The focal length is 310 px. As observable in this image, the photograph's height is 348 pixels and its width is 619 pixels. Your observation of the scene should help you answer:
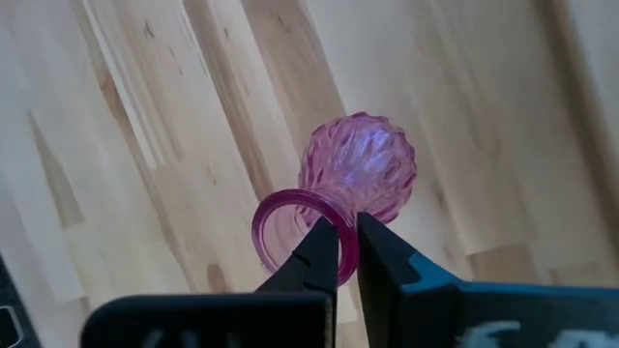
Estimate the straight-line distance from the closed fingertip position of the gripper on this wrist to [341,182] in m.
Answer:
0.026

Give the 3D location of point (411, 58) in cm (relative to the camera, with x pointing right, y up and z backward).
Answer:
(6.2, 7.5, -20.2)

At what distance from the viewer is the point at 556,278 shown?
200 mm

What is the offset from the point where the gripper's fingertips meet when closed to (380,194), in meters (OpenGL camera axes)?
(0.018, 0.009, -0.028)

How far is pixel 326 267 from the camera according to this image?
6.7 centimetres

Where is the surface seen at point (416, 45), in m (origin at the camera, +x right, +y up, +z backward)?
(0.064, 0.082, -0.200)

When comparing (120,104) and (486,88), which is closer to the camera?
(486,88)

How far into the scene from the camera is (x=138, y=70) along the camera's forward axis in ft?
0.843

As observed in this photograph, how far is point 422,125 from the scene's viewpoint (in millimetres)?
207

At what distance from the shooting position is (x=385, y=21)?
0.203 metres

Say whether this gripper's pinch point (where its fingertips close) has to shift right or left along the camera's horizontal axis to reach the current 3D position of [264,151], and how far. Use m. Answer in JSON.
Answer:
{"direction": "left", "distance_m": 0.049}

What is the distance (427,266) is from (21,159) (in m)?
0.399

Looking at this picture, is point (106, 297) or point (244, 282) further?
point (106, 297)

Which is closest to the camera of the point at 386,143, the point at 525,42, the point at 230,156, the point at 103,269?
the point at 386,143

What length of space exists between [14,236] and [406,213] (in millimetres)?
399

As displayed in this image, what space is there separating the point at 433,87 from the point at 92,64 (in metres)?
0.280

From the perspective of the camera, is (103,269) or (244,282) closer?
(244,282)

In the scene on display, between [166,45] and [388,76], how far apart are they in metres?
0.175

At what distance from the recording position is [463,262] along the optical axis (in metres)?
0.213

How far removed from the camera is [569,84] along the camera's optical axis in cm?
18.2

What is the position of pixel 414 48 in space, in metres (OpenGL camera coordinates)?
(0.063, 0.081, -0.201)

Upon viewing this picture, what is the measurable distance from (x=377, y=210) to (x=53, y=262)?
356 mm

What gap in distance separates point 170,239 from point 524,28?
303 millimetres

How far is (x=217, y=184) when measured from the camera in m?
0.254

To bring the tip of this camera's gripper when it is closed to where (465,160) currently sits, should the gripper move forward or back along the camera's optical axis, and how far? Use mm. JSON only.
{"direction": "forward", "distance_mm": 94}

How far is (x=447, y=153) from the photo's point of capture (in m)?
0.205

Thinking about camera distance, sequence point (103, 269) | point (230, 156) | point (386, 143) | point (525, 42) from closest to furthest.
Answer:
1. point (386, 143)
2. point (525, 42)
3. point (230, 156)
4. point (103, 269)
